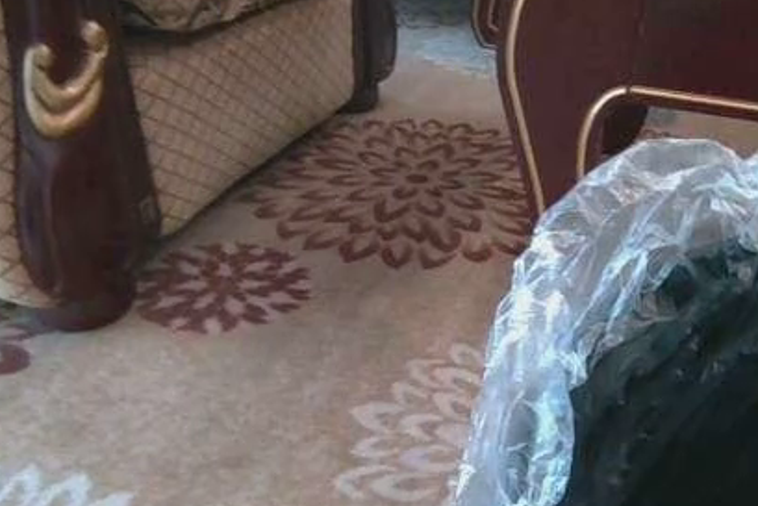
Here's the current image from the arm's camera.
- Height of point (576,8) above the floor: 38 centimetres
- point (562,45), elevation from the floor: 35 centimetres
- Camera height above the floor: 51 centimetres
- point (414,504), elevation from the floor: 0 centimetres
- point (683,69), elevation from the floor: 34 centimetres
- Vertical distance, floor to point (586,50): 35 centimetres
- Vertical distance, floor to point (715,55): 36 centimetres
